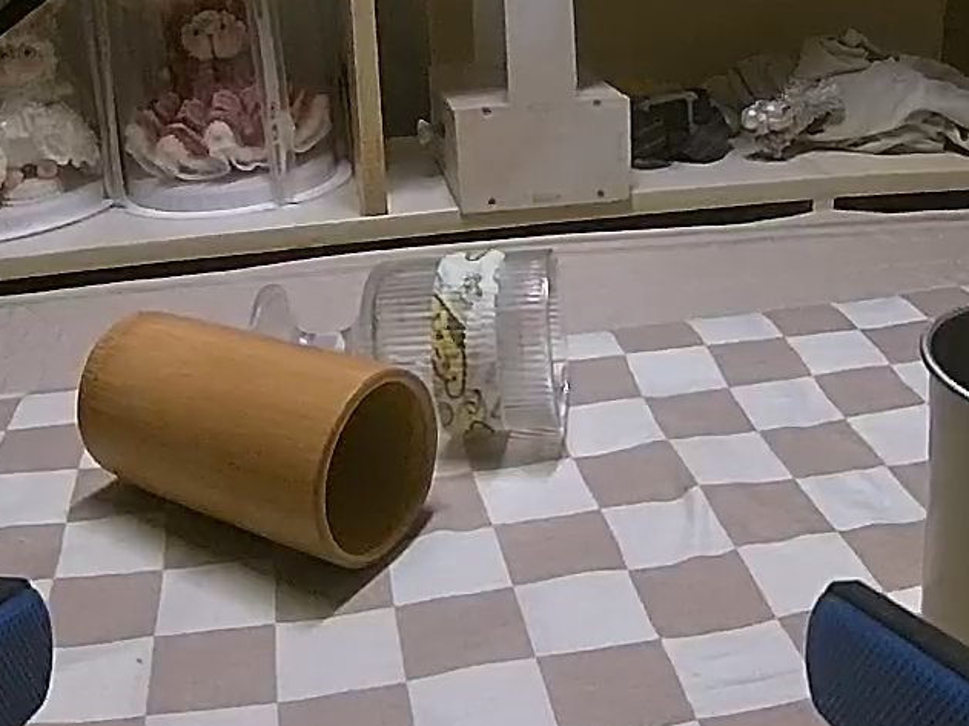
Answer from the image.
The true length of the tan bamboo cup at <298, 445>, not its pixel size, is 0.13 m.
The breadth of the tan bamboo cup at <298, 445> is about 0.06 m.
